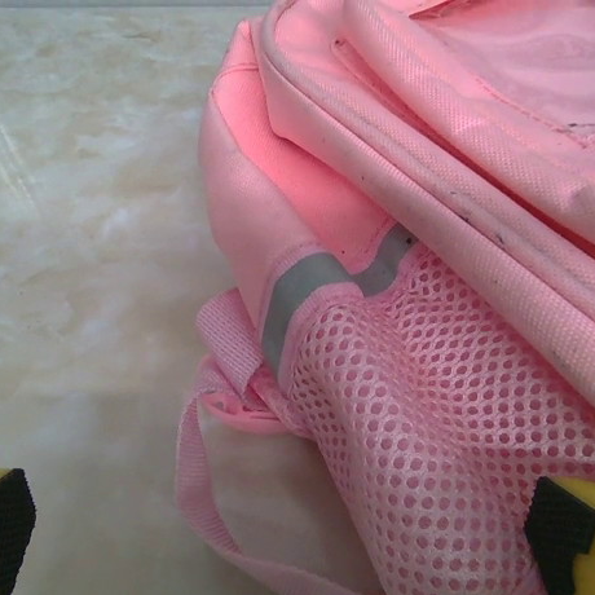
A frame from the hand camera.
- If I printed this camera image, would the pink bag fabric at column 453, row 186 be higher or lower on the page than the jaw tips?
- In the camera image, the pink bag fabric at column 453, row 186 appears higher than the jaw tips.
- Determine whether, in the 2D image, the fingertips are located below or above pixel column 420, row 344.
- In the 2D image, the fingertips are below pixel column 420, row 344.
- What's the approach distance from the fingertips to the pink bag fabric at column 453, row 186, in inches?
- That'd be 1.9 inches.
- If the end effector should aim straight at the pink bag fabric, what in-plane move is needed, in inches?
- Just 1.6 inches right and 1.9 inches up.
